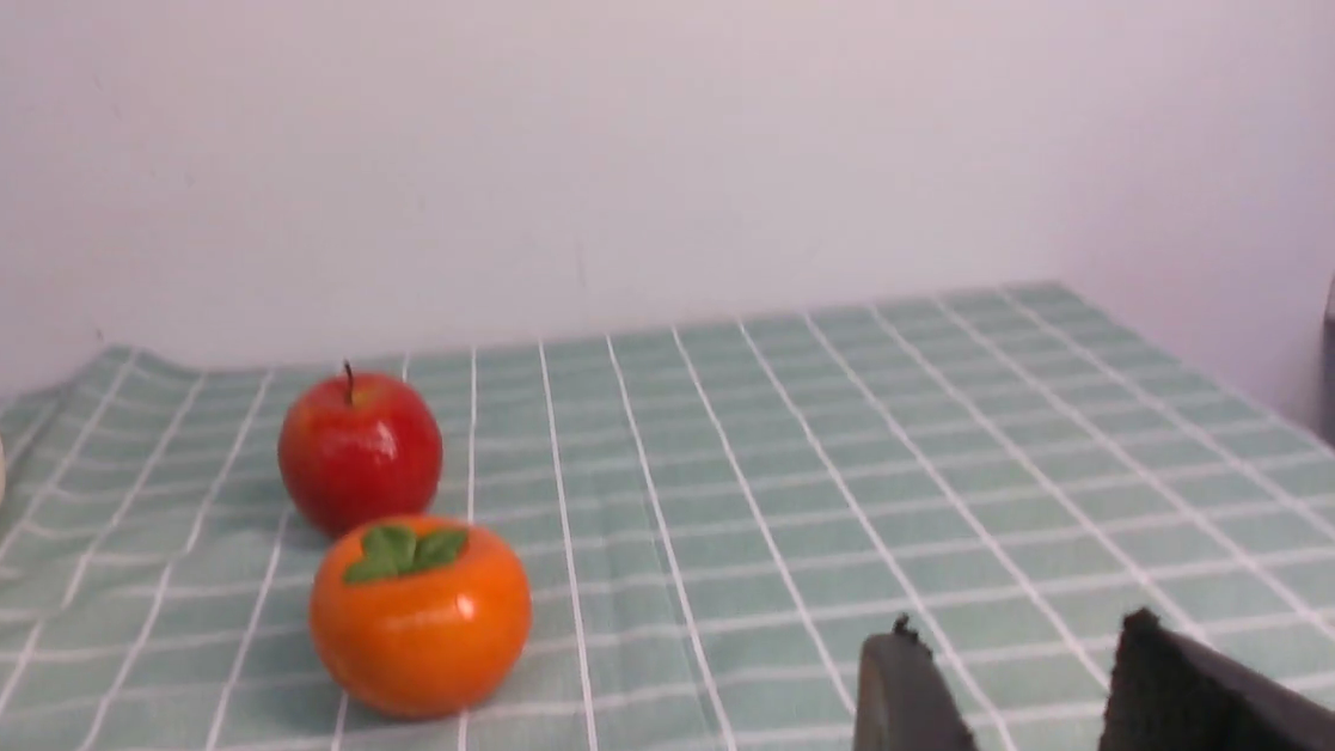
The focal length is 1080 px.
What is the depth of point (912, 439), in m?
0.584
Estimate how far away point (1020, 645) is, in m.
0.418
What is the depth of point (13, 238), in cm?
73.9
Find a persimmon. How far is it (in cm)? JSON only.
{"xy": [420, 615], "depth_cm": 38.6}
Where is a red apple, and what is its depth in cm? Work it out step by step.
Position in the image: (361, 455)
Endpoints: (280, 466), (436, 422)
Size in the image = sqrt((436 - 280)^2 + (466 - 422)^2) = 162 px
Real size ≈ 7.7 cm
Depth = focal length * real size / size in the image = 1080 * 7.7 / 162 = 51.3 cm
